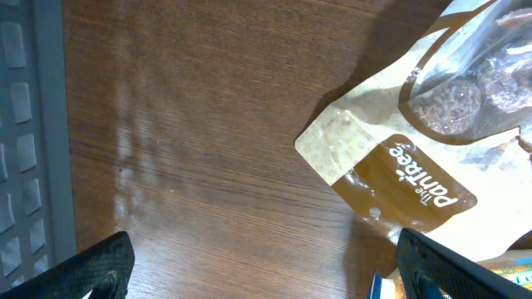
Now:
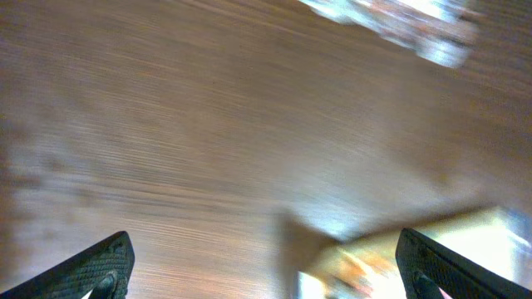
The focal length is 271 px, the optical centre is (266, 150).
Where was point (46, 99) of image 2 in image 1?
[142, 88]
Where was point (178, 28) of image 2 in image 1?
[262, 19]
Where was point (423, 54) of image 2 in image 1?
out of view
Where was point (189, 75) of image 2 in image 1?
[270, 65]
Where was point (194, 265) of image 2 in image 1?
[261, 253]
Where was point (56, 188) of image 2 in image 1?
[145, 169]
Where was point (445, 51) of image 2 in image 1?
out of view
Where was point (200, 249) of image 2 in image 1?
[268, 238]
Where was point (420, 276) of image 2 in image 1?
on the gripper
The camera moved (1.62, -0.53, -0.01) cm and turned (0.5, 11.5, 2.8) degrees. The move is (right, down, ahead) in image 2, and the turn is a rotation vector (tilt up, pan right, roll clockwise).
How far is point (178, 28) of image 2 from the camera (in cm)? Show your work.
Same point in image 1: (262, 19)
Lens distortion: small
Without the rotation = (262, 19) rotated by (-0.5, -11.5, -2.8) degrees = (200, 20)
Disparity in x = 200 − 178 = 22 px
Pixels from centre = 200 − 266 = -66 px
Depth = (focal length × move right − pixels from centre × move ahead) / disparity = (271 × 1.62 − (-66) × (-0.01)) / 22 = (439.02 − 0.66) / 22 = 438.36 / 22 = 19.9 cm
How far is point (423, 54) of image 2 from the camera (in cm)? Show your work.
Same point in image 1: out of view, so can't triangulate
Depth ≈ 20.9 cm
